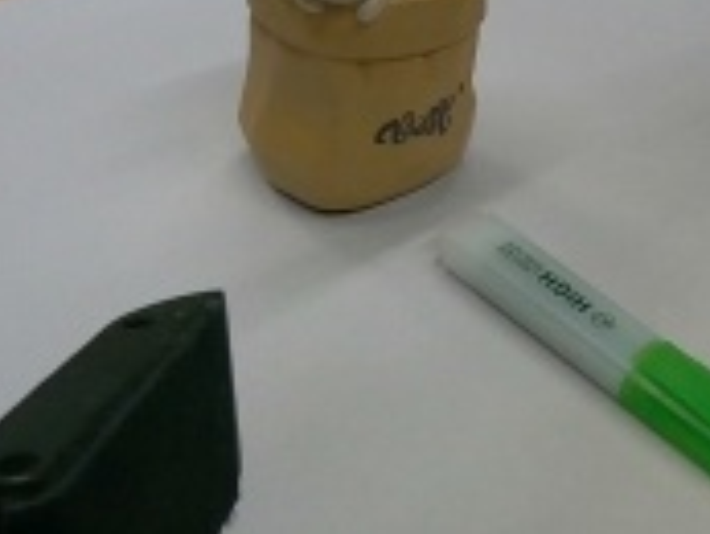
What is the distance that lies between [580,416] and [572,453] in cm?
1.4

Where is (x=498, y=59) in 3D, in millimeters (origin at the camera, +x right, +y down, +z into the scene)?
(67, -96, 406)

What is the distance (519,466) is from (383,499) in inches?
1.50

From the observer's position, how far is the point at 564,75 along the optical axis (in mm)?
398

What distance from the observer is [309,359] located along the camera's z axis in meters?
0.269

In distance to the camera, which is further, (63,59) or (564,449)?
(63,59)

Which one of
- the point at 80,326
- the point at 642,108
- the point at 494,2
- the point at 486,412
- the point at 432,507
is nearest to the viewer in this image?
the point at 432,507

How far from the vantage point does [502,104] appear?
377 millimetres

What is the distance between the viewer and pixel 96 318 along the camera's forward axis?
281 millimetres

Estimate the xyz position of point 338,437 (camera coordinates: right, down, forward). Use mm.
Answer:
(-4, 47, 247)

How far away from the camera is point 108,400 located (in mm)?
79

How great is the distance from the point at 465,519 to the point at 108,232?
6.17 inches

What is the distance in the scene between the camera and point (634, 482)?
0.234 m

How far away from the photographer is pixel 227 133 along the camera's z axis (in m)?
0.355

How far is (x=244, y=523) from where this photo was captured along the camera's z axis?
0.228 m

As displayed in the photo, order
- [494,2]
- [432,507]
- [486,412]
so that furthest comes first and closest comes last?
[494,2] > [486,412] > [432,507]

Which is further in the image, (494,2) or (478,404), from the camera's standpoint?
(494,2)

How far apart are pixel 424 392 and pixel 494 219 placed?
0.071 meters

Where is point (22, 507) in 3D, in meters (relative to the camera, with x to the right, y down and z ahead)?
(-0.023, 0.017, 0.067)

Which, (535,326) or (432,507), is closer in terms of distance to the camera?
(432,507)

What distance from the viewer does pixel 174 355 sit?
0.288ft

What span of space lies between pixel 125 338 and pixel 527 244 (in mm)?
212

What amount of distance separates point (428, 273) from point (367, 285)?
0.070 feet
